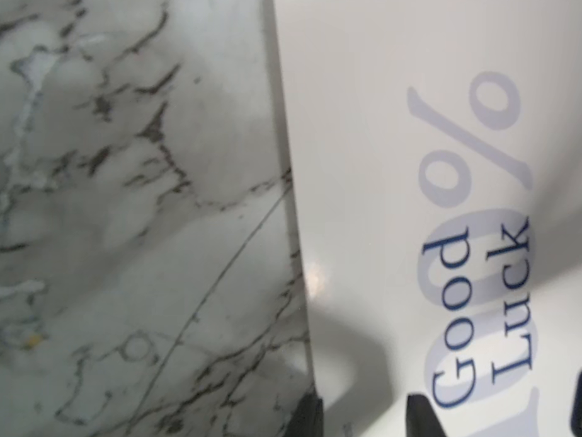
Question: Tell me the distance from the viewpoint to the spot at [28, 67]. Use centimeters. Tell me briefly.
Answer: Estimated at 6.8 centimeters.

Question: What's the depth to the spot at [92, 426]? Use centimeters. Tell me briefly.
Answer: Approximately 8.3 centimeters.

Question: What distance separates the spot at [547, 272] from the camera? Use centimeters. Answer in a sentence.
Answer: Its depth is about 9.8 centimeters.

Question: How far is the spot at [92, 426] to the spot at [125, 280]? Use centimeters. Tell me briefly.
Answer: Roughly 2.5 centimeters in a straight line.

Question: What's the camera's distance to the spot at [544, 93]? Use centimeters. Answer in a sentence.
Answer: I'd say 8.8 centimeters.

